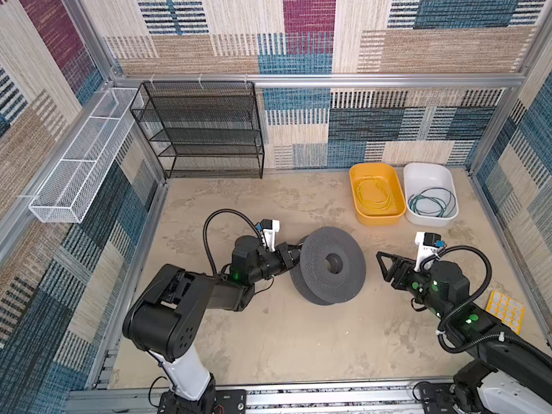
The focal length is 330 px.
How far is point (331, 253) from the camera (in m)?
0.864
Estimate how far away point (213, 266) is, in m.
0.805
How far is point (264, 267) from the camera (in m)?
0.800
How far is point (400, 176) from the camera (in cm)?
114.0
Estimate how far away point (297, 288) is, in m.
0.844
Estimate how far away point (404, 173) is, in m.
1.145
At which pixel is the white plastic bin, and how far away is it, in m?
(431, 190), 1.141 m
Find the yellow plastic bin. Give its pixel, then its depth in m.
(377, 194), 1.150 m
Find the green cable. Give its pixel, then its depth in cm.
(432, 202), 113.1 cm
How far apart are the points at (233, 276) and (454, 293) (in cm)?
47.0
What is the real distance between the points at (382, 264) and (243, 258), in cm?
32.4
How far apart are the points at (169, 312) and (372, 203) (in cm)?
77.1
